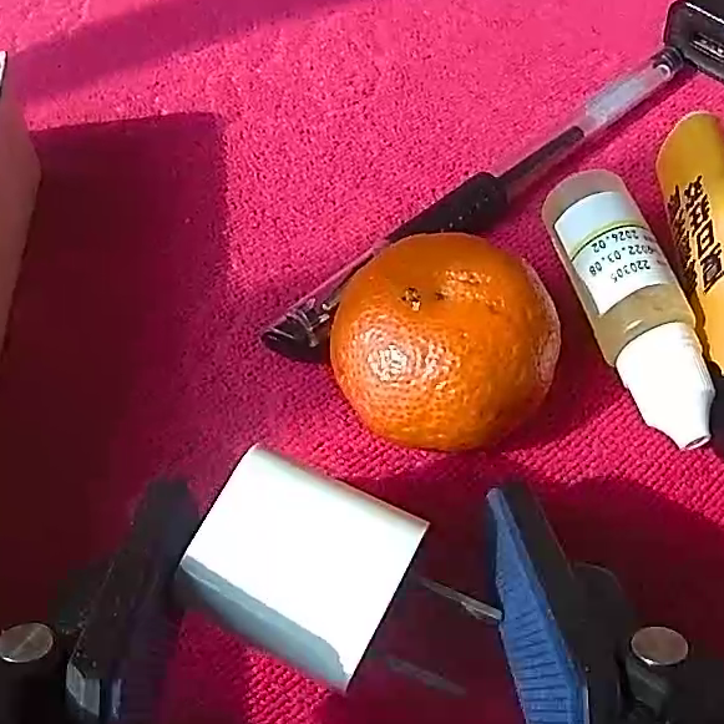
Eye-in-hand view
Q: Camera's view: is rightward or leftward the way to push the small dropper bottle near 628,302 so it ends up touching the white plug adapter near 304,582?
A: leftward
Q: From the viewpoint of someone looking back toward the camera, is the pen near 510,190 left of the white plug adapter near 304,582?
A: yes
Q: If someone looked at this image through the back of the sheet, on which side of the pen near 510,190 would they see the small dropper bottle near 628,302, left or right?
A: left
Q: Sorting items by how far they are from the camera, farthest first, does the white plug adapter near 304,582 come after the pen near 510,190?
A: yes
